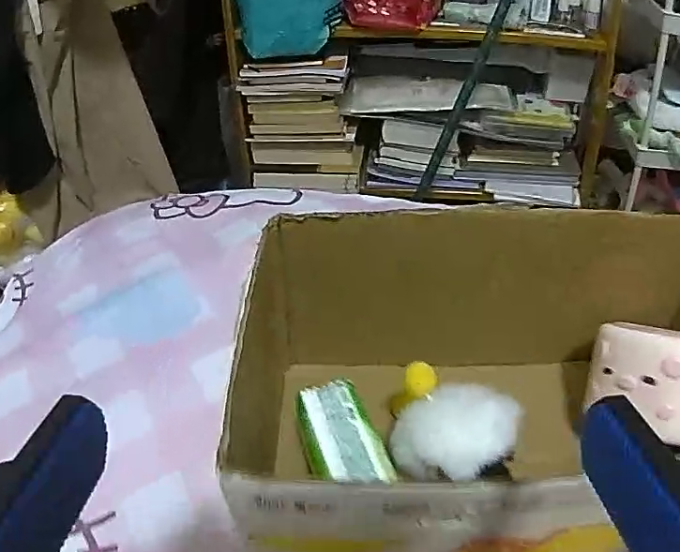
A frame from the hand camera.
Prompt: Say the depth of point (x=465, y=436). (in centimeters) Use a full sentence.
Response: The distance between the lens and point (x=465, y=436) is 24.6 centimeters.

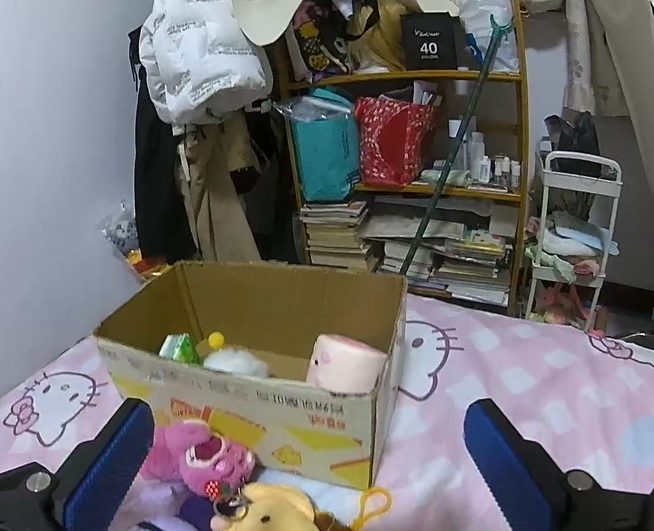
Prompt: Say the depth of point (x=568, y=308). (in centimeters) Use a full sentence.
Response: The distance between the lens and point (x=568, y=308) is 97.6 centimeters.

